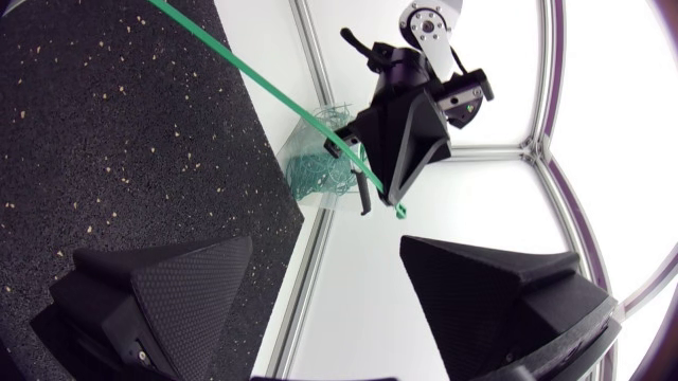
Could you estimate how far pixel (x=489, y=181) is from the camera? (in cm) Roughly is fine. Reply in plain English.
Pixel (x=489, y=181) appears at a camera distance of 67 cm.
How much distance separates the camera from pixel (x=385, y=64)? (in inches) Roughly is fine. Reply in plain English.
Measured from the camera, pixel (x=385, y=64) is 9 in away.
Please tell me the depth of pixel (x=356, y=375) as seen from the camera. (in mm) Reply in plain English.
From the lens, pixel (x=356, y=375) is about 376 mm away.
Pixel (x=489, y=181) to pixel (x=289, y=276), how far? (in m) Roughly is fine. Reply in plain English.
Between pixel (x=489, y=181) and pixel (x=289, y=276), the distance is 0.67 m.
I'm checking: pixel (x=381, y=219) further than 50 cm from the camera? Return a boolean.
True
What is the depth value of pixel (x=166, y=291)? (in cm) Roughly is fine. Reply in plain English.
Pixel (x=166, y=291) sits 4 cm from the camera.
